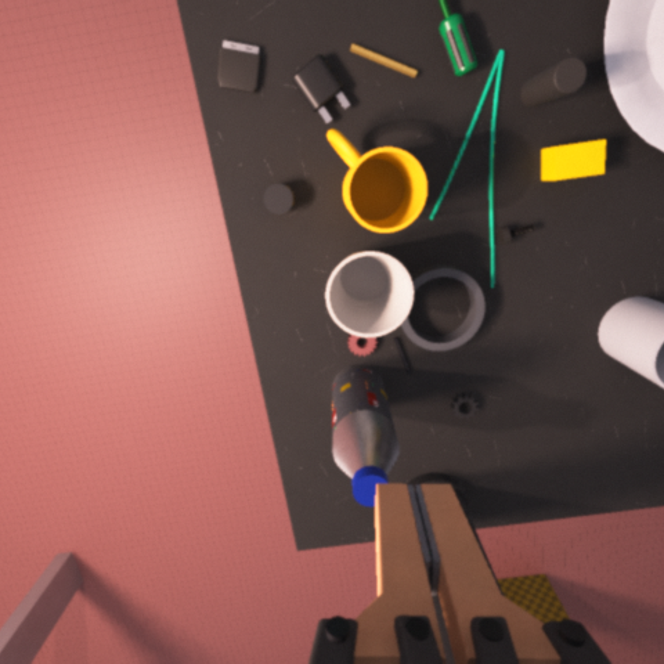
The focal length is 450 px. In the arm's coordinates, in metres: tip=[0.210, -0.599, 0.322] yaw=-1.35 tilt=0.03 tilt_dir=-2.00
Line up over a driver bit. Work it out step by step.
Driver bit: at (383, 60)
Spot straight below the gripper: (353, 270)
Gap right in the picture ≈ 0.028 m
Gap up in the picture ≈ 0.205 m
Picture right, in the arm's axes = (cos(yaw), sin(yaw)) = (cos(-1.35), sin(-1.35)) = (0.219, -0.976)
Picture up, in the arm's axes = (-sin(yaw), cos(yaw)) = (0.976, 0.219)
Move = gap right × picture right + gap up × picture up = 0.028 × (0.219, -0.976) + 0.205 × (0.976, 0.219) = (0.206, 0.018) m
Goal = tip + move = (0.210, -0.599) + (0.206, 0.018) = (0.416, -0.581) m
Length of the move = √(0.206² + 0.018²) = 0.207 m
Lined up before the move (within 0.02 m)? 0.207 ≥ 0.02, so no
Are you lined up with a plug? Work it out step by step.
Plug: at (320, 86)
Spot straight below the gripper: (353, 270)
Gap right in the picture ≈ -0.034 m
Gap up in the picture ≈ 0.181 m
Picture right, in the arm's axes = (cos(yaw), sin(yaw)) = (cos(-1.35), sin(-1.35)) = (0.219, -0.976)
Picture up, in the arm's axes = (-sin(yaw), cos(yaw)) = (0.976, 0.219)
Move = gap right × picture right + gap up × picture up = -0.034 × (0.219, -0.976) + 0.181 × (0.976, 0.219) = (0.169, 0.073) m
Goal = tip + move = (0.210, -0.599) + (0.169, 0.073) = (0.379, -0.526) m
Length of the move = √(0.169² + 0.073²) = 0.184 m
Lined up (within 0.02 m)? 0.184 ≥ 0.02, so no
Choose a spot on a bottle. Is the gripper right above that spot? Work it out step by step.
Bottle: at (363, 430)
Spot straight below the gripper: (353, 270)
Gap right in the picture ≈ 0.004 m
Gap up in the picture ≈ -0.119 m
Picture right, in the arm's axes = (cos(yaw), sin(yaw)) = (cos(-1.35), sin(-1.35)) = (0.219, -0.976)
Picture up, in the arm's axes = (-sin(yaw), cos(yaw)) = (0.976, 0.219)
Move = gap right × picture right + gap up × picture up = 0.004 × (0.219, -0.976) + (-0.119) × (0.976, 0.219) = (-0.115, -0.030) m
Goal = tip + move = (0.210, -0.599) + (-0.115, -0.030) = (0.095, -0.629) m
Length of the move = √((-0.115)² + (-0.030)²) = 0.119 m
Lined up (within 0.02 m)? 0.119 ≥ 0.02, so no
